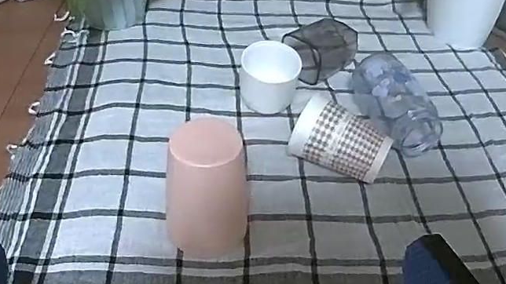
**Question:** If the houndstooth paper cup at (330, 137) slid steadily rightward across the picture while the tan cup at (208, 194) stayed put, would their side-to-side gap shrink at first?
**Answer:** no

**Question:** For the houndstooth paper cup at (330, 137) to have a smaller x coordinate than the tan cup at (208, 194), which way must the x-axis increase across the image: right or left?
**Answer:** left

